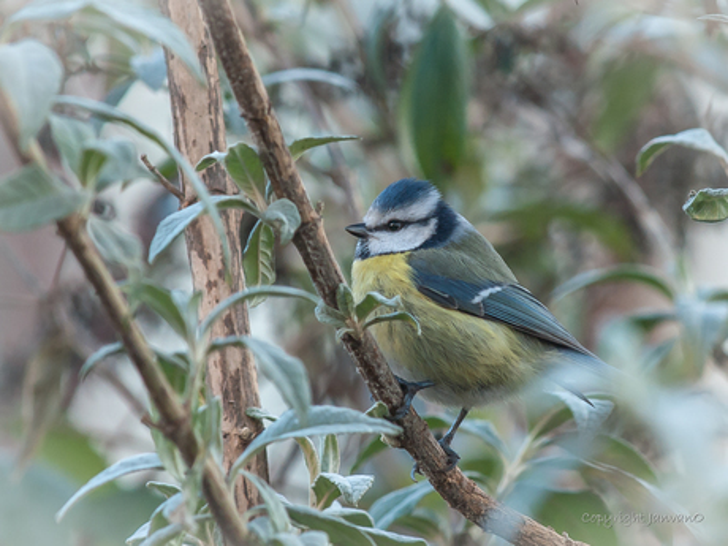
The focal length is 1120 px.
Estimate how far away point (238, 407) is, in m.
0.246
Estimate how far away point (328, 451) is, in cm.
24.5
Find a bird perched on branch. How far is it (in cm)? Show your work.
Pixel: (455, 309)
Opposite edges: (369, 211), (584, 401)
Apparent size = sqrt((584 - 369)^2 + (401 - 211)^2) = 287 px
Real size: about 8.6 cm
Distance from the camera = focal length * real size / apparent size = 1120 * 8.6 / 287 = 33.6 cm
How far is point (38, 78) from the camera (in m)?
0.178
